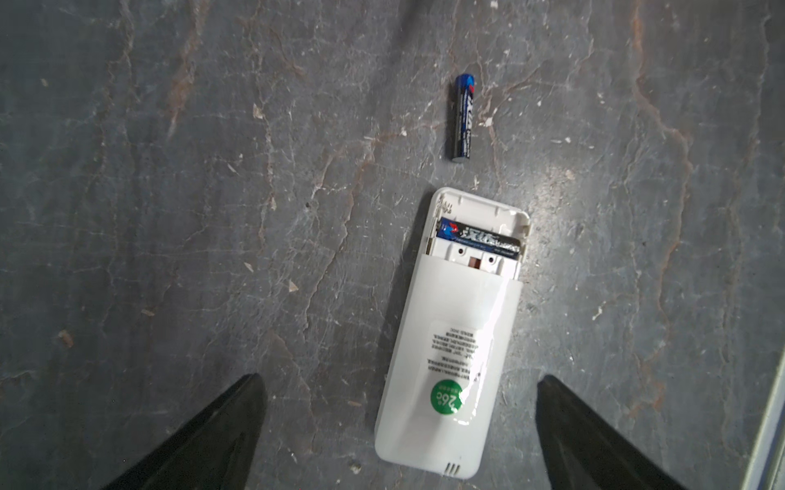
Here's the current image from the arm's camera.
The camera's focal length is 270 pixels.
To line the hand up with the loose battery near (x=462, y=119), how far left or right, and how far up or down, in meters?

0.036 m to the right and 0.075 m up

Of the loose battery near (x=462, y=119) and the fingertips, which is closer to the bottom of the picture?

the fingertips

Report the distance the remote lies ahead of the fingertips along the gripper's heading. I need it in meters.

0.035 m

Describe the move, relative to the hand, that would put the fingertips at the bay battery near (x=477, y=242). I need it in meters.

0.042 m to the right, 0.024 m up and 0.060 m forward

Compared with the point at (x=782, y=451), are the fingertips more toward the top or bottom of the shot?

top

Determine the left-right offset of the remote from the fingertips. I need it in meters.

0.027 m to the right

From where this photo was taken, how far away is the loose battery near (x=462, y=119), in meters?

0.144 m

